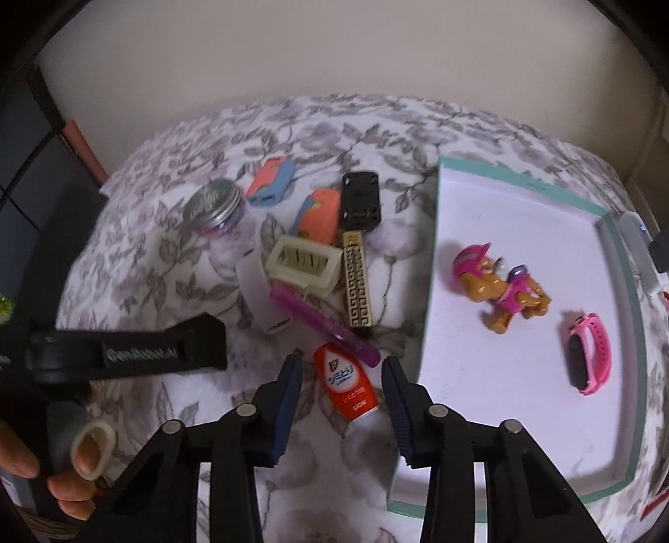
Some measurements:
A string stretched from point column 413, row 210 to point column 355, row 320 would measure 13 centimeters.
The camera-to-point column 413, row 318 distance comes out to 18 centimeters.
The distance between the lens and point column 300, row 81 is 40 centimeters.
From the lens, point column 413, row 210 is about 23 centimeters away.
